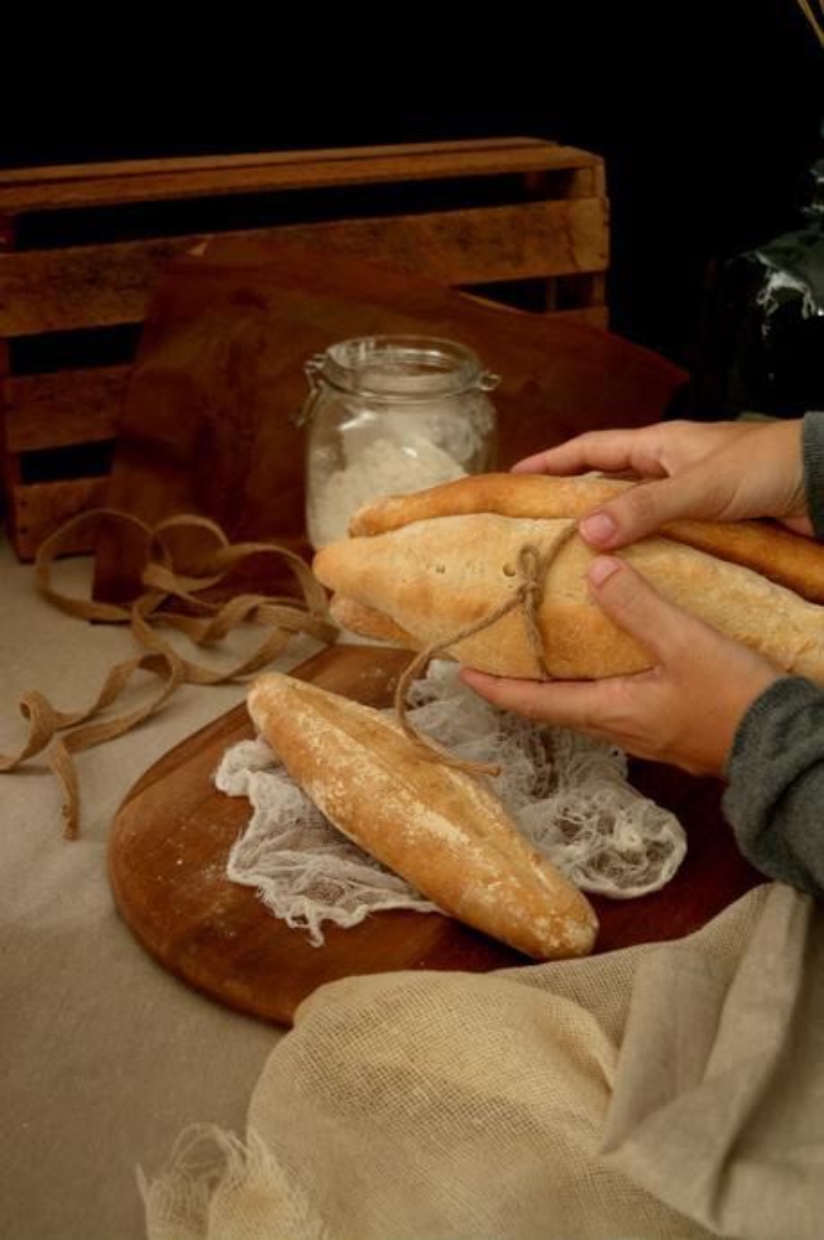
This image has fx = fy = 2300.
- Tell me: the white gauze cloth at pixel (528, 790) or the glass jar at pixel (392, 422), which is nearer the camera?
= white gauze cloth
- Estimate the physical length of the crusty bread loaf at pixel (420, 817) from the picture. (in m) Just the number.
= 0.23
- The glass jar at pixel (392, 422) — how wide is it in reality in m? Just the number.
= 0.12
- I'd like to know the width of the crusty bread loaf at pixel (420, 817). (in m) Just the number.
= 0.06
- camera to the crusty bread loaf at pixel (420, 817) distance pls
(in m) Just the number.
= 1.23
